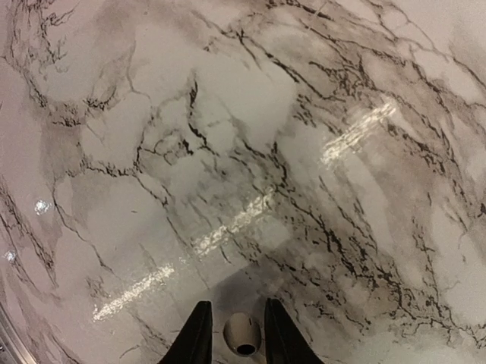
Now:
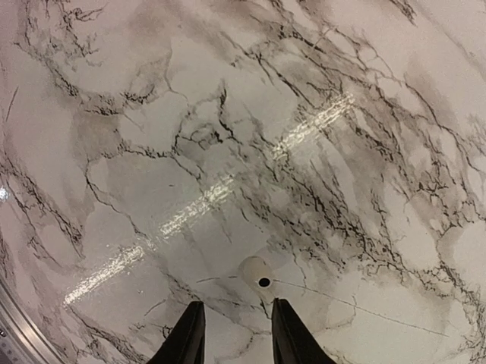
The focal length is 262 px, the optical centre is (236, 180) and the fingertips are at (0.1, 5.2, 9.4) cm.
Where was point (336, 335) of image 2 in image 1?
out of view
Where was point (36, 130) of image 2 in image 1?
[14, 146]
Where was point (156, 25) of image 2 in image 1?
[121, 16]
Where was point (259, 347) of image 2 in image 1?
out of view
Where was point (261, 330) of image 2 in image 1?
out of view
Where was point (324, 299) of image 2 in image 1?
out of view
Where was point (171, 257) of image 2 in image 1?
[140, 298]
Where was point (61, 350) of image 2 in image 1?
out of view
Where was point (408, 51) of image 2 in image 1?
[449, 12]
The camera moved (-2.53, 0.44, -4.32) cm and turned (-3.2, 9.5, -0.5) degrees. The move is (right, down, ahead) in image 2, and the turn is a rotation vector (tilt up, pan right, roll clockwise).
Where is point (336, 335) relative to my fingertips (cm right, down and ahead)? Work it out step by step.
Match in image 1: out of view, so can't triangulate
Depth ≈ 14.5 cm
Right of the camera ≈ 6.6 cm
Down from the camera ≈ 10.4 cm
From the fingertips = (right, down, depth) - fingertips = (6.6, 10.4, 14.5) - (0.1, 5.2, 9.4) = (6.5, 5.2, 5.1) cm
If I closed now, would that point be between the fingertips? no
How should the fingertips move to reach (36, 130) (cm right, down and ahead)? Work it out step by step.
Match in image 1: (14, 146)
Lens distortion: too large to triangulate
Depth ≈ 14.4 cm
Right of the camera ≈ -14.0 cm
Down from the camera ≈ -3.5 cm
From the fingertips = (right, down, depth) - fingertips = (-14.0, -3.5, 14.4) - (0.1, 5.2, 9.4) = (-14.1, -8.7, 5.0) cm
If I closed now, would that point be between the fingertips? no
